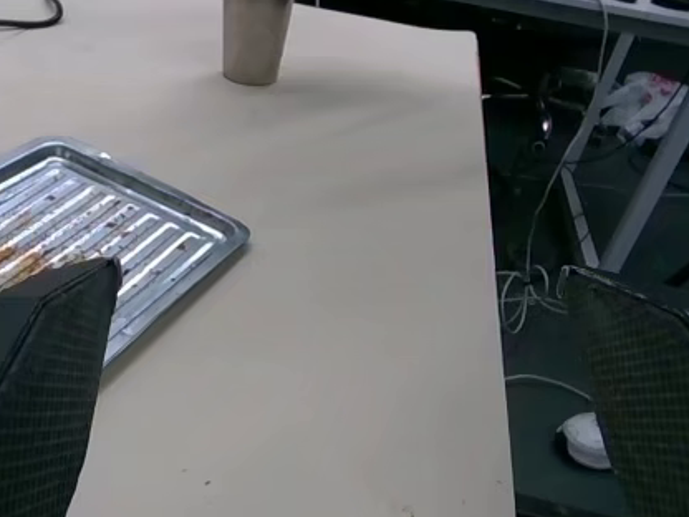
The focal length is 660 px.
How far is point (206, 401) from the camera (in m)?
0.255
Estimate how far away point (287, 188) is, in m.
0.402
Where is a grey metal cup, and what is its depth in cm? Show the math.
Location: (257, 9)
Opposite edges: (225, 23), (287, 28)
Size in the image = sqrt((287 - 225)^2 + (28 - 23)^2) = 62 px
Actual size: about 5.0 cm
Distance = focal length * actual size / size in the image = 660 * 5.0 / 62 = 53.2 cm
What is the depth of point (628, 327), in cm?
8.6
